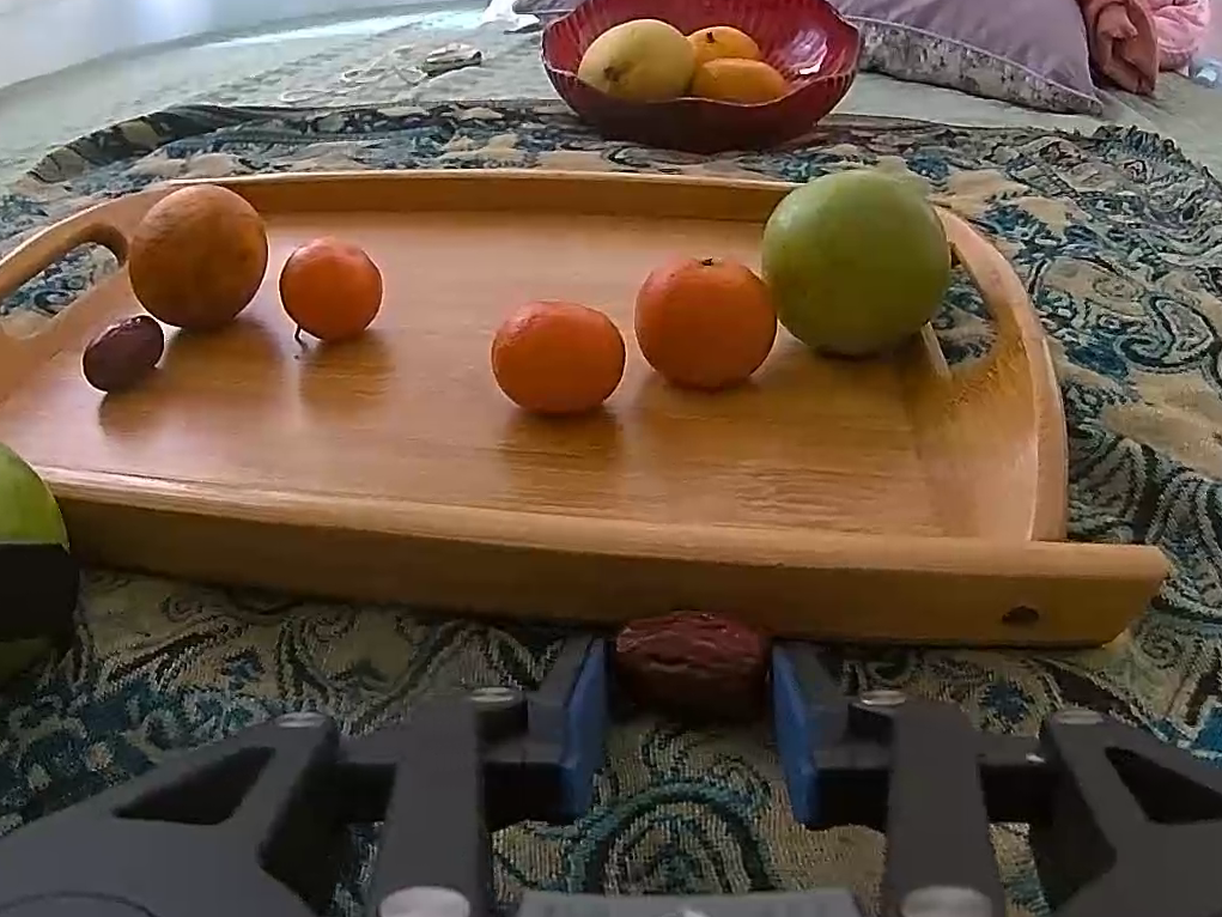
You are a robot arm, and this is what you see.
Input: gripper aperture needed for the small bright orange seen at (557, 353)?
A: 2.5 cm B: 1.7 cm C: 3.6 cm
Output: C
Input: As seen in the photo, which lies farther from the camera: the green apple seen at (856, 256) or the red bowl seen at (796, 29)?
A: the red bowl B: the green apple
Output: A
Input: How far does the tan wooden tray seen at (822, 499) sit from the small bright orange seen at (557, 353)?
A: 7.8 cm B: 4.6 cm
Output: A
